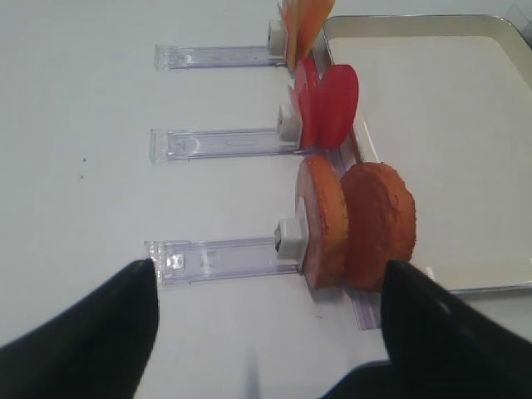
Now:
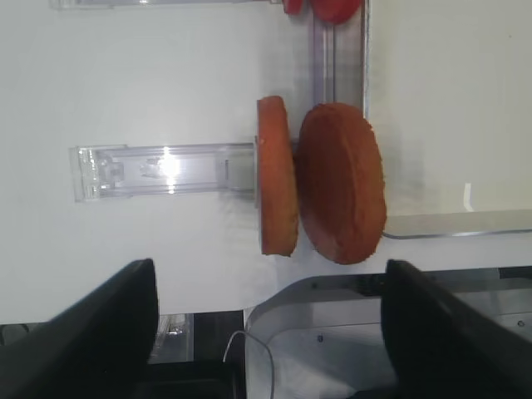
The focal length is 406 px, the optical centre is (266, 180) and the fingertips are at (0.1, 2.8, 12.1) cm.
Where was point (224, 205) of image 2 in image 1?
[273, 283]
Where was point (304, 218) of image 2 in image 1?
[346, 268]
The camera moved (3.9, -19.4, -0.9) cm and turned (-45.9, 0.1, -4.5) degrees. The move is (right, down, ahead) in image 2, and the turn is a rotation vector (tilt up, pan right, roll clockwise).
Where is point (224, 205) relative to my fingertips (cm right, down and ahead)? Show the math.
Match in image 1: (273, 283)
Lens distortion: small
Without the rotation = (273, 283) rotated by (45.9, -0.1, 4.5) degrees = (279, -70)
Parallax in y = -70 − 205 = -275 px
Pixels from centre = -70 − 180 = -250 px
Depth = (focal length × move down − pixels from centre × move ahead) / parallax = (406 × (-19.4) − (-250) × (-0.9)) / (-275) = (-7876.4 − 225) / (-275) = -8101.4 / (-275) = 29.5 cm
Right of the camera = (x − centre x) × depth / focal length = (224 − 266) × 29.5 / 406 = -3.1 cm
Down from the camera = (y − centre y) × depth / focal length = (205 − 180) × 29.5 / 406 = 1.8 cm
From the fingertips = (right, down, depth) − fingertips = (-3.1, 1.8, 29.5) − (0.1, 2.8, 12.1) = (-3.2, -1.0, 17.4) cm
Is that point where the fingertips would close? no
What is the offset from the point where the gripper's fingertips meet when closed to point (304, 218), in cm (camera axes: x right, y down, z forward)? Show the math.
Match in image 1: (346, 268)
Lens distortion: small
Without the rotation = (346, 268) rotated by (45.9, -0.1, 4.5) degrees = (365, -82)
Parallax in y = -82 − 218 = -300 px
Pixels from centre = -82 − 180 = -262 px
Depth = (focal length × move down − pixels from centre × move ahead) / parallax = (406 × (-19.4) − (-262) × (-0.9)) / (-300) = (-7876.4 − 235.8) / (-300) = -8112.2 / (-300) = 27.0 cm
Right of the camera = (x − centre x) × depth / focal length = (304 − 266) × 27.0 / 406 = 2.5 cm
Down from the camera = (y − centre y) × depth / focal length = (218 − 180) × 27.0 / 406 = 2.5 cm
From the fingertips = (right, down, depth) − fingertips = (2.5, 2.5, 27.0) − (0.1, 2.8, 12.1) = (2.4, -0.3, 14.9) cm
Is that point where the fingertips would close? no
